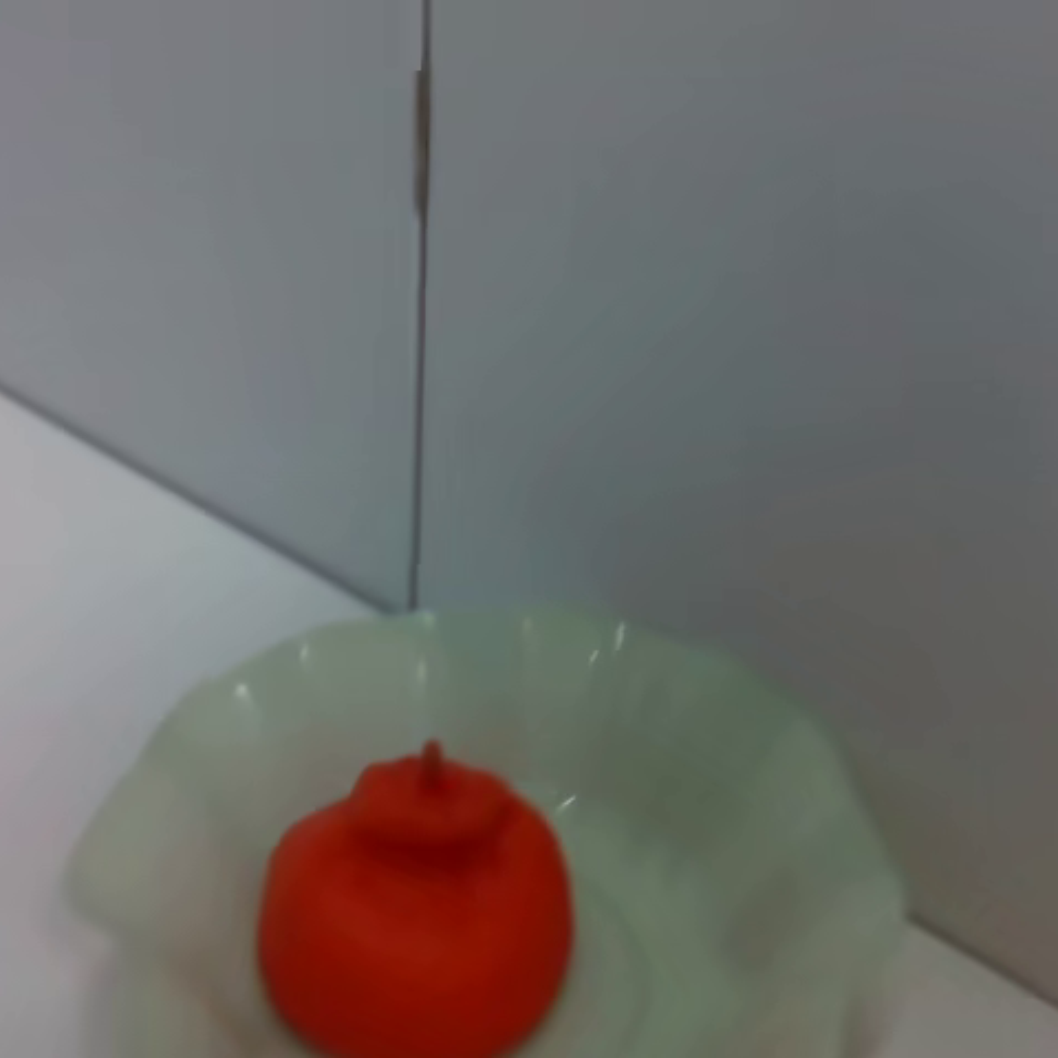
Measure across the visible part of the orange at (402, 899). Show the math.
True span ~ 8.4 cm
Opposite edges: (263, 899), (571, 899)
Apparent span = 571 - 263 = 308 px
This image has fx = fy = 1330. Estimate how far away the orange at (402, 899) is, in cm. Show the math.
Depth = focal length * true span / apparent span = 1330 * 8.4 / 308 = 36.3 cm
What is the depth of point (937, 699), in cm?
39.6
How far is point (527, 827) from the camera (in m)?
0.373
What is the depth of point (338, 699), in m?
0.421
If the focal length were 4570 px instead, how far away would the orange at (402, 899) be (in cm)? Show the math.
Depth = focal length * true span / apparent span = 4570 * 8.4 / 308 = 124.6 cm
